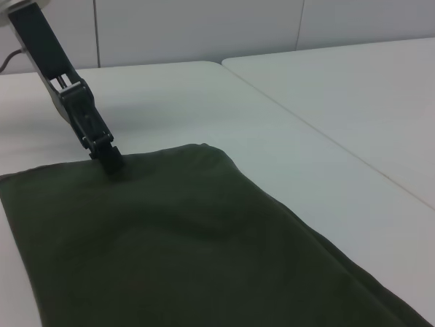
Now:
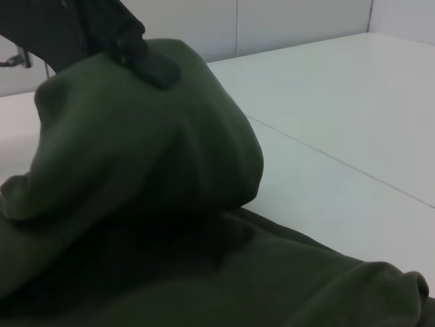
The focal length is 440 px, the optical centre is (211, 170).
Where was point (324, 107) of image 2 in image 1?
[390, 121]
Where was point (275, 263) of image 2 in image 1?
[323, 314]
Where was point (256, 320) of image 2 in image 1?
out of view
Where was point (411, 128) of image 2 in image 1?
out of view
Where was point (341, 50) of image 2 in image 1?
[412, 54]
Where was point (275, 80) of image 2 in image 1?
[336, 82]
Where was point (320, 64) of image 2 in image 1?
[388, 68]
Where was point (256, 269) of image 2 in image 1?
[300, 319]
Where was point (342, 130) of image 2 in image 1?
[409, 151]
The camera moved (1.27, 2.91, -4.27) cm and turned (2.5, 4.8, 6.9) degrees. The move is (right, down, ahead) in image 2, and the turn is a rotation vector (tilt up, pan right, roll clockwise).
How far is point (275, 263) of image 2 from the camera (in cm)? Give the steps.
Same point in image 1: (323, 314)
Lens distortion: small
With the camera's turn undone = (323, 314) rotated by (-2.5, -4.8, -6.9) degrees = (303, 320)
Shift in y = 320 - 263 = 57 px
Pixels from centre = 320 - 170 = 150 px
Depth = (focal length · move down - pixels from centre · move ahead) / shift = (440 · 2.91 - 150 · (-4.27)) / 57 = (1280.4 - (-640.5)) / 57 = 1920.9 / 57 = 33.7 cm
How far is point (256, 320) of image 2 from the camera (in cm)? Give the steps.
Same point in image 1: out of view, so can't triangulate
Depth ≈ 29.4 cm
